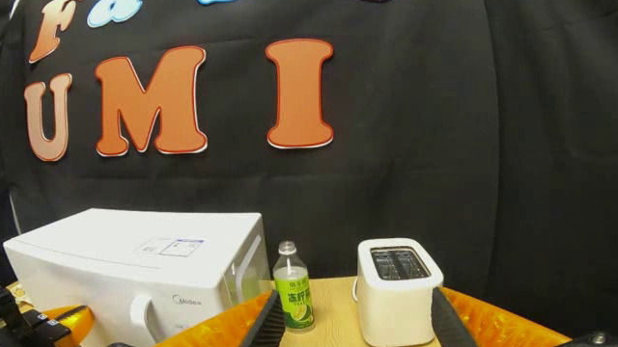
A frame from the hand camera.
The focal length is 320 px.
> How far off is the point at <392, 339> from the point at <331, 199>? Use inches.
Best guess: 15.9 inches.
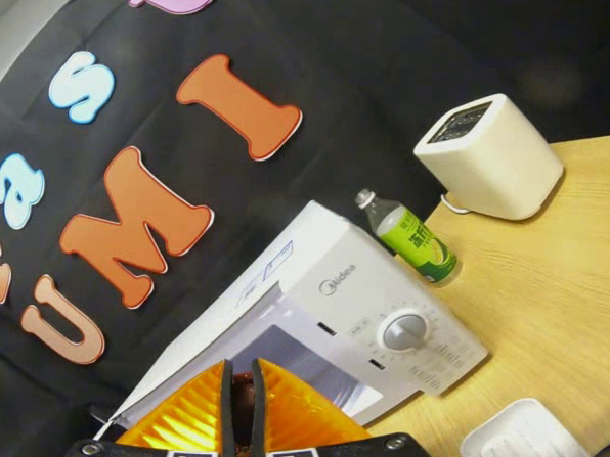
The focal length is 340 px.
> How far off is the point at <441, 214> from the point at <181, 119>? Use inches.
Best guess: 24.3 inches.
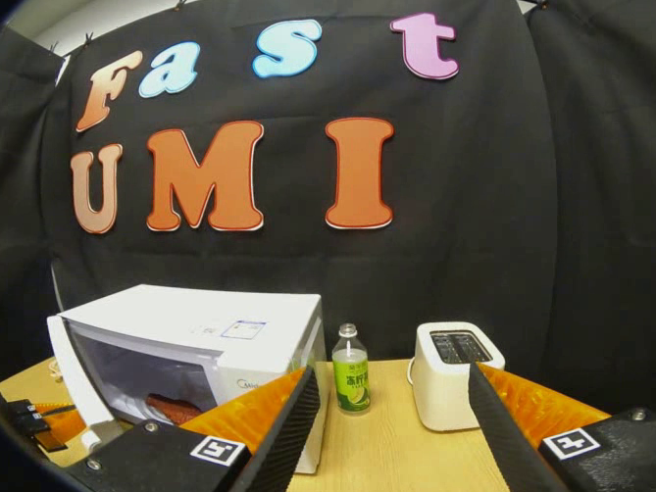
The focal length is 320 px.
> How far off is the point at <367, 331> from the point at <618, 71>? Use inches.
Best guess: 39.6 inches.
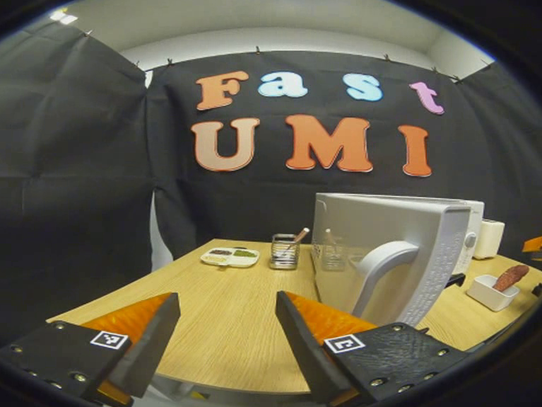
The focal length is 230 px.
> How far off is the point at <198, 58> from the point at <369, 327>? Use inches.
Best guess: 57.7 inches.
